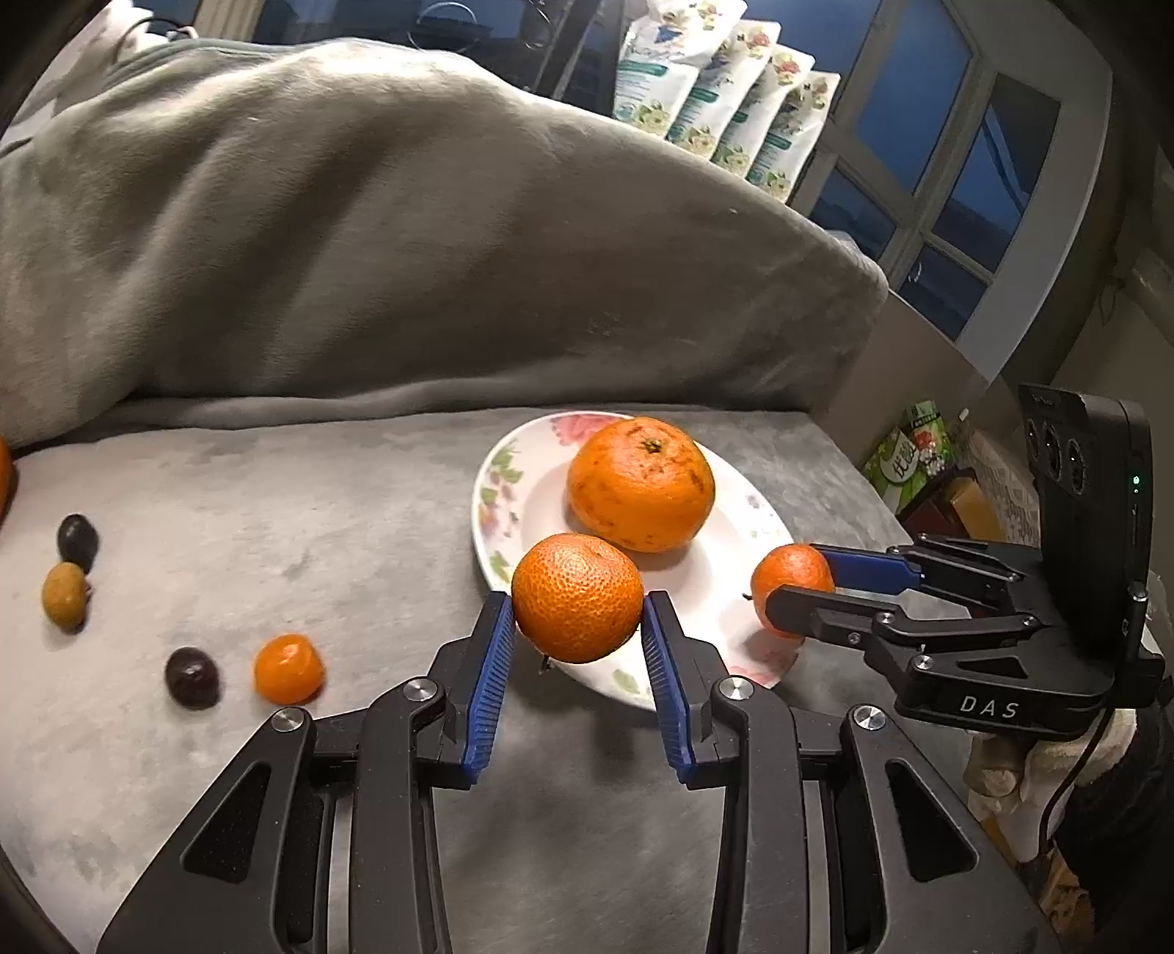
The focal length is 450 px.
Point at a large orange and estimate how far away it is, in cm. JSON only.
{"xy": [637, 481], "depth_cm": 19.8}
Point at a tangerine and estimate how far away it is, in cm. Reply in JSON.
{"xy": [287, 667], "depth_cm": 12.3}
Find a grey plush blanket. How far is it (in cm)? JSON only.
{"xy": [242, 236], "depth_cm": 14.0}
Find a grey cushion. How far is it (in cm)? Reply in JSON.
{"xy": [328, 531], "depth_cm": 18.4}
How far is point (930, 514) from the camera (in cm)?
62.4
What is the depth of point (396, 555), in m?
0.189
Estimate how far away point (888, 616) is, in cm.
12.2
